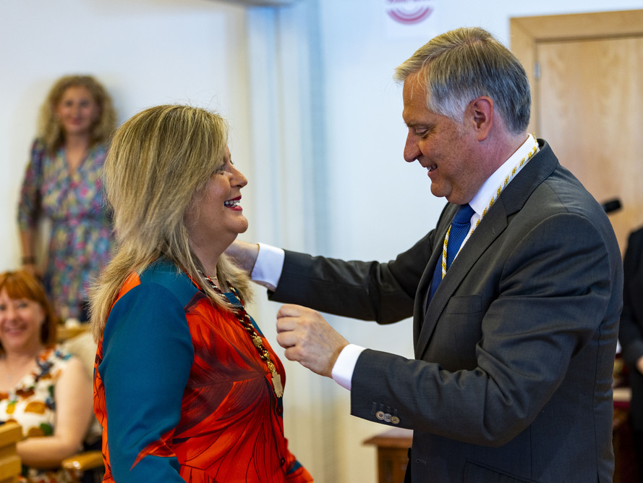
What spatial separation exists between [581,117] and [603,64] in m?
0.27

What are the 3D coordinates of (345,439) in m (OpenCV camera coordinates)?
(0.12, 1.01, 3.89)

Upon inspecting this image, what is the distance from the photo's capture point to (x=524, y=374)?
1420 millimetres

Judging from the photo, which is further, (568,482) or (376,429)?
(376,429)

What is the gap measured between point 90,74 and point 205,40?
946 millimetres

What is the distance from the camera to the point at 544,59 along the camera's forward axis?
361cm

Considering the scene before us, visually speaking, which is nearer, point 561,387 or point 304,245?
point 561,387

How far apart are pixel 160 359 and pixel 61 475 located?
1.95 meters

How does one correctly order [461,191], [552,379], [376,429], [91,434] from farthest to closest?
[376,429] > [91,434] > [461,191] > [552,379]

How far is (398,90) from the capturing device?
3653mm

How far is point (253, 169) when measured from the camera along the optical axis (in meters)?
3.73

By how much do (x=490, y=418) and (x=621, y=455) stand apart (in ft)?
7.95

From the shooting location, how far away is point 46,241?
472cm

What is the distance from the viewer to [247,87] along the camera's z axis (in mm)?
3783

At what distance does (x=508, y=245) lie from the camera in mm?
1555

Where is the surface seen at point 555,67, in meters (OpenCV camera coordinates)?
(1.11, -0.83, 3.62)

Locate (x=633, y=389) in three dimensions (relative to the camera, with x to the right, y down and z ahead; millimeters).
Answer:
(1313, 620, 3198)

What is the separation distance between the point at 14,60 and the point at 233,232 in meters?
3.82

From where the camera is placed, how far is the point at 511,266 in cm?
151

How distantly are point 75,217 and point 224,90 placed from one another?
4.12ft

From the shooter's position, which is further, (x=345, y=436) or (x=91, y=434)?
(x=345, y=436)

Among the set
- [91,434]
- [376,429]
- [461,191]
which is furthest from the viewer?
[376,429]

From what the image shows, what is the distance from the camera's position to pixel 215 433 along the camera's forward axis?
4.95ft
